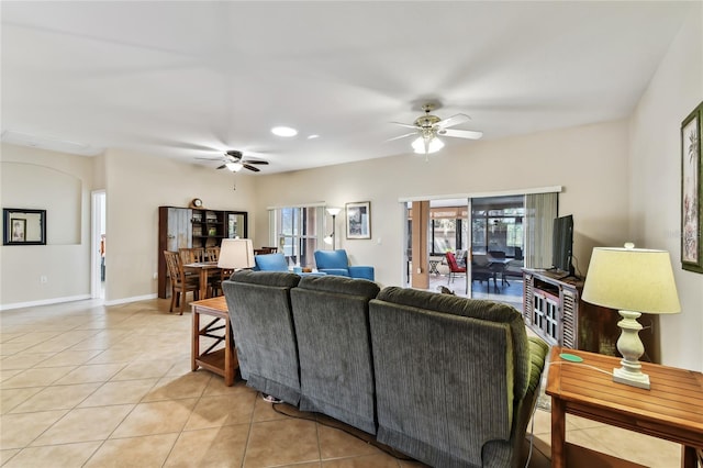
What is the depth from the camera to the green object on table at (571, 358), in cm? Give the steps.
Edge pixels: (559, 355), (583, 360)
Physical span parallel to the image plane ≈ 12.7 cm
Span in pixels = √((583 - 559)² + (360 - 355)²) = 25 px
Focal length ≈ 320 px
Distance = focal length · physical span / span in pixels = 320 · 12.7 / 25 = 162.6 cm
